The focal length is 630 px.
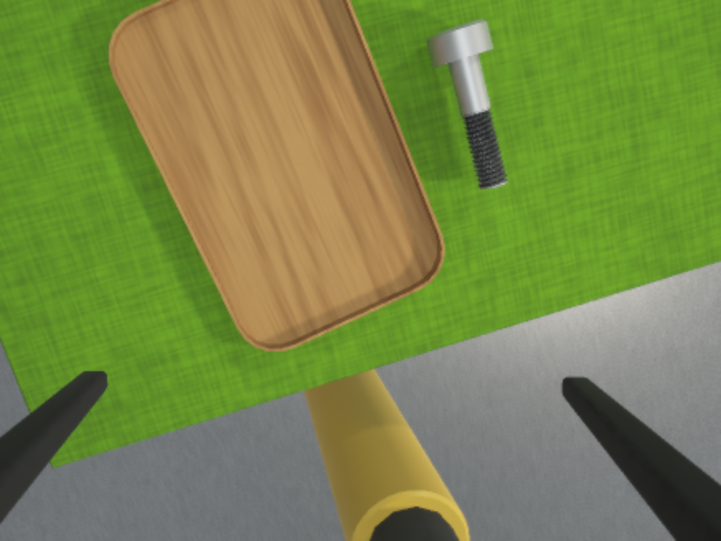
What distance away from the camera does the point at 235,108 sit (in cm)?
39.3

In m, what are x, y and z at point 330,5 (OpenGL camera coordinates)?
(-0.019, 0.168, -0.392)

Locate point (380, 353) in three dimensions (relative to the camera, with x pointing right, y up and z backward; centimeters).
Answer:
(1.3, -5.9, -45.2)

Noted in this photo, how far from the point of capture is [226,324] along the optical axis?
425 mm

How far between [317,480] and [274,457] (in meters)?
0.121

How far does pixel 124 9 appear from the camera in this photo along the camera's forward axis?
37.1cm

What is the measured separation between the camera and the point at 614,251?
18.56 inches

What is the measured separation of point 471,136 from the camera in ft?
1.343

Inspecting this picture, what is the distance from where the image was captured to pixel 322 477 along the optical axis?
1.492 m

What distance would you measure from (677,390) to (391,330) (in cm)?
142.9

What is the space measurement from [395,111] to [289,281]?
0.440 feet

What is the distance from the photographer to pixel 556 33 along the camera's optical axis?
0.429m

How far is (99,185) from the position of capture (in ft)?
1.277
